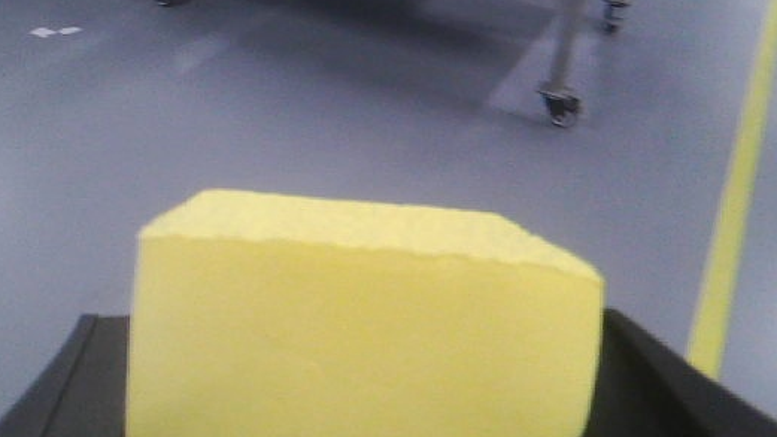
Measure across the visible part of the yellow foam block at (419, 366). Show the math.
True size ≈ 5.6 cm
Edge pixels: (129, 366), (597, 366)
Apparent size = 597 − 129 = 468 px
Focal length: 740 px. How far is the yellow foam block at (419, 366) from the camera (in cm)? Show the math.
Depth = focal length × true size / apparent size = 740 × 5.6 / 468 = 8.9 cm
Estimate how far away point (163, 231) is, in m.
0.083
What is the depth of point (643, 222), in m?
1.677
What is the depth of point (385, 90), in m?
2.127
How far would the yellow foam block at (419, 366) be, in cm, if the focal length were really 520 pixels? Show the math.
Depth = focal length × true size / apparent size = 520 × 5.6 / 468 = 6.2 cm
